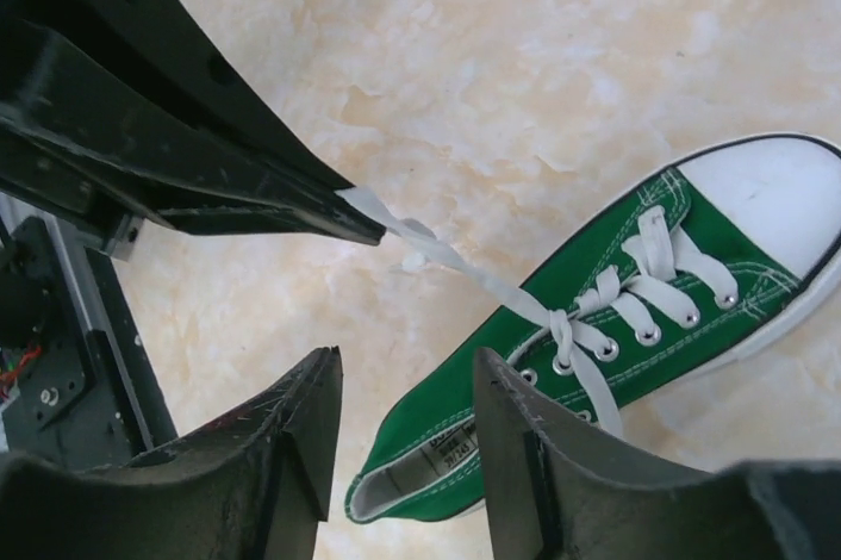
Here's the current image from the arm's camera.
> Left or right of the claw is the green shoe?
Right.
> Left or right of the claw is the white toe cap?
Right.
